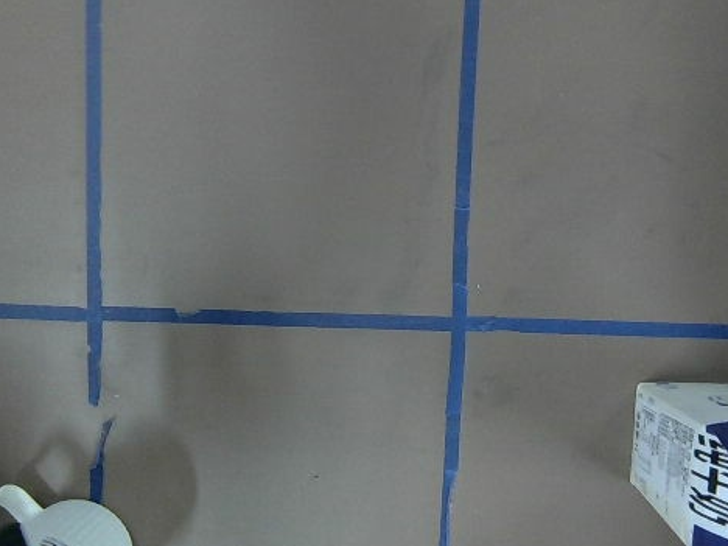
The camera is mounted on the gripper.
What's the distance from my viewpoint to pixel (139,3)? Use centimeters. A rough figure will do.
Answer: Close to 48 centimeters.
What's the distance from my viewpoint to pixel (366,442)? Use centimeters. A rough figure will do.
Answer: Close to 49 centimeters.
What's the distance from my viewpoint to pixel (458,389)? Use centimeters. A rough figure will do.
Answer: Close to 48 centimeters.
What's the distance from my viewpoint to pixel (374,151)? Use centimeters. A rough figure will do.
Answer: Close to 48 centimeters.
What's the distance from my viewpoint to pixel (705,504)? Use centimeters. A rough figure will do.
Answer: Close to 36 centimeters.
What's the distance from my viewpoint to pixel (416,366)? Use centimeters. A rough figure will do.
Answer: Close to 48 centimeters.
